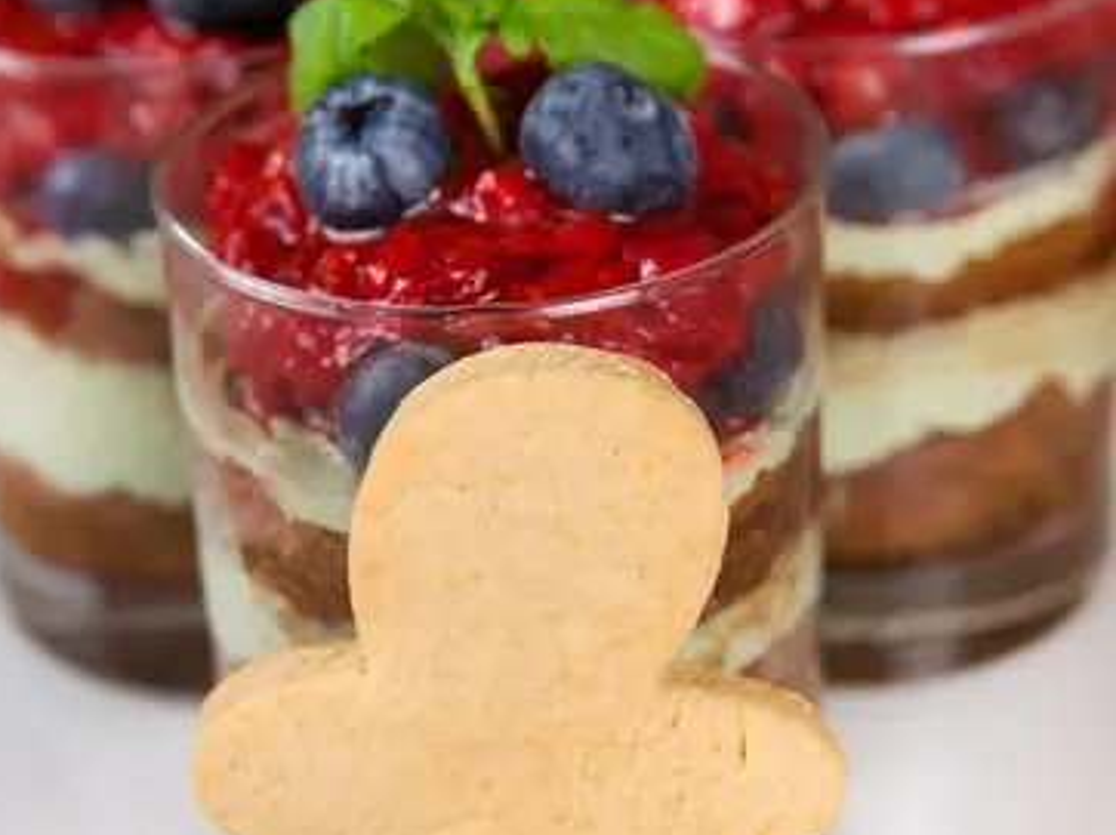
**Depth of the glass rim at (485, 309) from the viewer in meters? No need to be exact.**
~0.44 m

**Sanity check: how long is the glass rim at (485, 309) really in meters? No need to be exact.**
~0.07 m

**Does the blueberry at (608, 143) measure less than 0.03 m from side to side? Yes or no?**
yes

